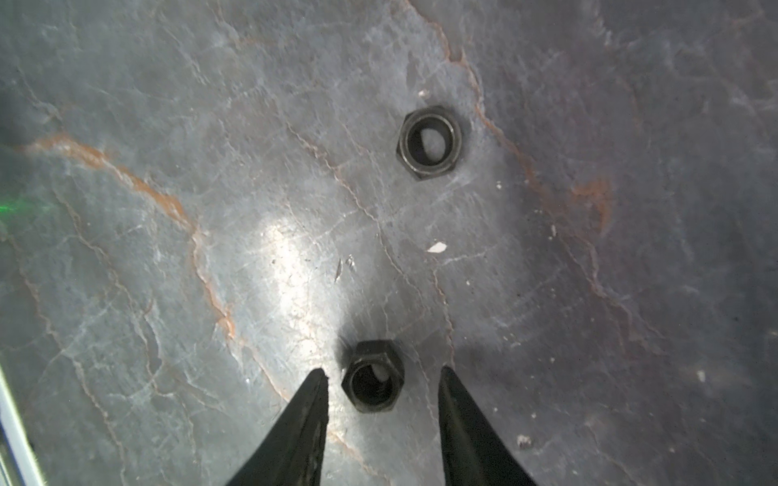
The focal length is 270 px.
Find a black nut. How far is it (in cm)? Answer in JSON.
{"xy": [374, 378], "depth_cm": 10.8}
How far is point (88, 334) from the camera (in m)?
0.12
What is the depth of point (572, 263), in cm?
10.1
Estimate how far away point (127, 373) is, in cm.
11.7
